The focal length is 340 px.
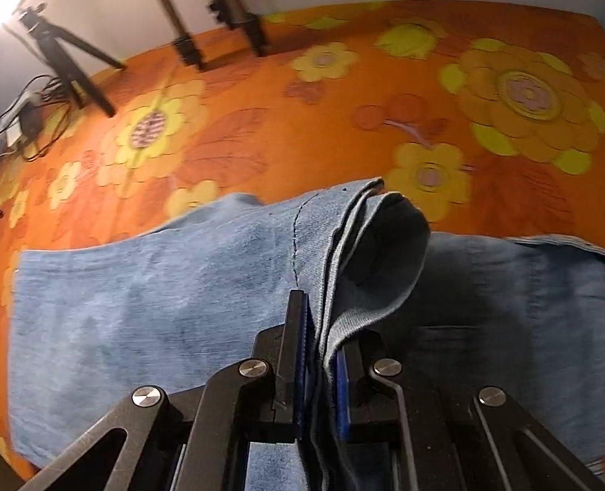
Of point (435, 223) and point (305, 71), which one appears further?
point (305, 71)

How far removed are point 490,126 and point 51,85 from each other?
0.709 meters

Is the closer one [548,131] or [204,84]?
[548,131]

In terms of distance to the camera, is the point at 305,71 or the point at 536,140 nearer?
the point at 536,140

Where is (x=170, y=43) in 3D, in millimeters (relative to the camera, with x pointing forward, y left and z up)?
(427, 206, 306)

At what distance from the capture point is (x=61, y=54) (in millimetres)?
324

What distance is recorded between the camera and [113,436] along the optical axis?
5.7 centimetres

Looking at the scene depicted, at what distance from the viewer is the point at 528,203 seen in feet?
0.701

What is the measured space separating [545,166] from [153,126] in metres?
0.404

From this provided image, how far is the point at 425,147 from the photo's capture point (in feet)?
0.827

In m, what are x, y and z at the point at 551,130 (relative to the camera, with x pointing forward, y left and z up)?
(0.226, -0.218, 0.097)

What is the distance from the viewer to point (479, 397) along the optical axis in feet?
0.222

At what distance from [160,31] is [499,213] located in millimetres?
508

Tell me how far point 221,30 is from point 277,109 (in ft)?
0.689

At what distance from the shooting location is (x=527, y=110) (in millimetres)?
239

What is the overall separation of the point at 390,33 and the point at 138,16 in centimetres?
36.7

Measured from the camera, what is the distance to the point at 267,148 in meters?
0.294

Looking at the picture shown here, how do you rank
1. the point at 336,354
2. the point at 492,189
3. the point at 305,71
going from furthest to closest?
the point at 305,71
the point at 492,189
the point at 336,354

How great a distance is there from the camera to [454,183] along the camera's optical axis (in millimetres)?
236

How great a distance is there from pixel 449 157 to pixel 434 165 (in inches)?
0.61

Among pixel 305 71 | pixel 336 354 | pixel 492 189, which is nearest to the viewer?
pixel 336 354

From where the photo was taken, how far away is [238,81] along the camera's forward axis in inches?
13.42

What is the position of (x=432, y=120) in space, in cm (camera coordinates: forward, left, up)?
(26.0, -11.0, 10.6)
